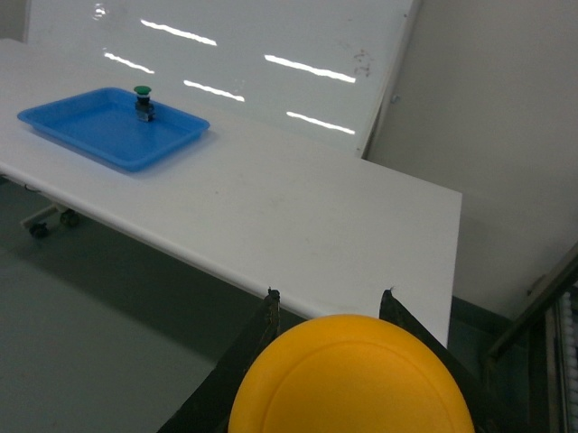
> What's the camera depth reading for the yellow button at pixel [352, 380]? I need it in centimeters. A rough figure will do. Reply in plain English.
About 6 centimetres.
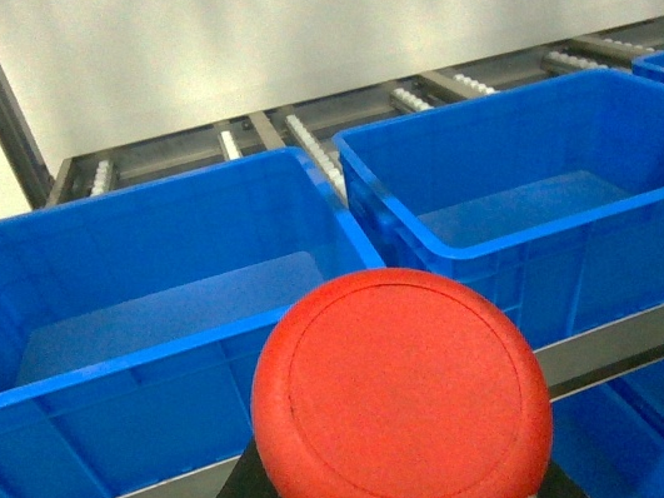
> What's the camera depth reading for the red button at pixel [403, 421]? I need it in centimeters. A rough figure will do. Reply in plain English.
About 6 centimetres.
